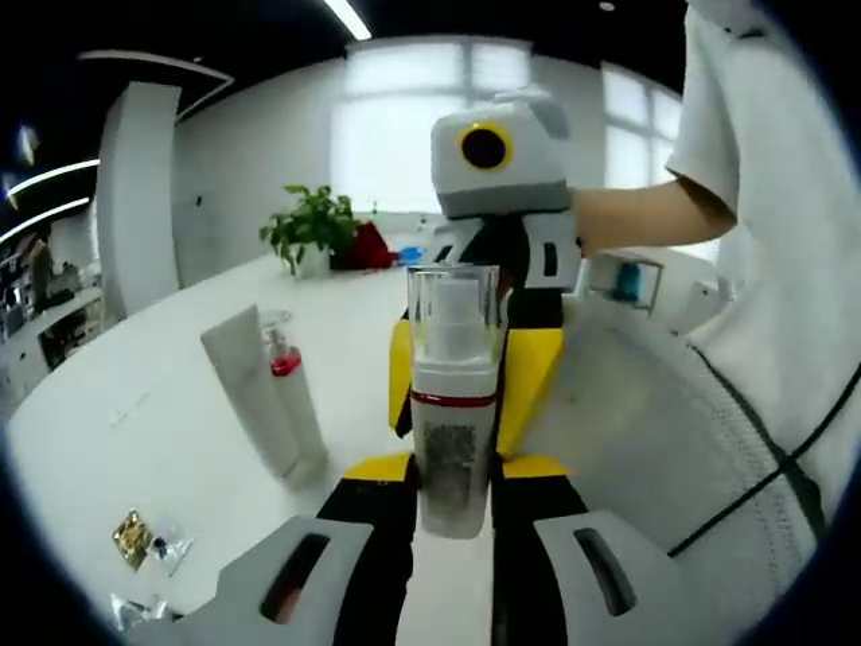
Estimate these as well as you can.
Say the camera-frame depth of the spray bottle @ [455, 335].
~8.8 centimetres
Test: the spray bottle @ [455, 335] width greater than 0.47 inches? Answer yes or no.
yes
